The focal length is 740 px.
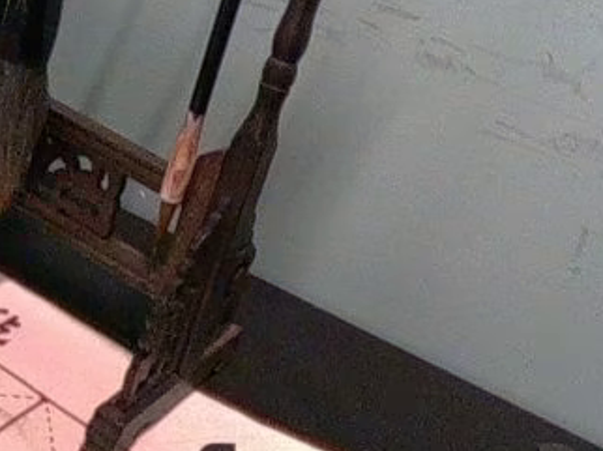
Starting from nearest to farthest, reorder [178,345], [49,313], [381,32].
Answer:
1. [178,345]
2. [49,313]
3. [381,32]

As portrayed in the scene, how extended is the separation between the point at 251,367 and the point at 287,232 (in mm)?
96

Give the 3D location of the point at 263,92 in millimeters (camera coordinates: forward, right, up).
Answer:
(275, -14, 49)

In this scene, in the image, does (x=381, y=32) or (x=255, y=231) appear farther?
(x=255, y=231)

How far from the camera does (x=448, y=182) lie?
0.40 metres

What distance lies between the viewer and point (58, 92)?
47.3 cm

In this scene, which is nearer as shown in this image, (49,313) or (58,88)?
(49,313)

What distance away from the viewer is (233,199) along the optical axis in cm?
29.2

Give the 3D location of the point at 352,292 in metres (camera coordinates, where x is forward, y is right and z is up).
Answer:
(0.442, 0.031, -0.040)

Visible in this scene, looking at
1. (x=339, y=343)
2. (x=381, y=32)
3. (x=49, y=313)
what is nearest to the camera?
(x=49, y=313)

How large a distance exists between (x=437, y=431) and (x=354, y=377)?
2.08 inches

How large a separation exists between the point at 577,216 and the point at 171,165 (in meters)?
0.22

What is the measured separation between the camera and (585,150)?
14.76 inches

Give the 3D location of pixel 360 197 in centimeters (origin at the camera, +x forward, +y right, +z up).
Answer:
(42.4, 3.4, 1.6)

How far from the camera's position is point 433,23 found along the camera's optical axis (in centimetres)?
38.3

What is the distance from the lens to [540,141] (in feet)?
1.25

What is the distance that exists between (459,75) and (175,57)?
168 mm

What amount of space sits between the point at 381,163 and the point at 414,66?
0.06 metres

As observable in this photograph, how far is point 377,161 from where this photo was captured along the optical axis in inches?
16.32

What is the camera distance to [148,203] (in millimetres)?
417

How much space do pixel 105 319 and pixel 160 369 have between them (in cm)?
8.1

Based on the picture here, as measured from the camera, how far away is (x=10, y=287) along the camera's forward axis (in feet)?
1.23
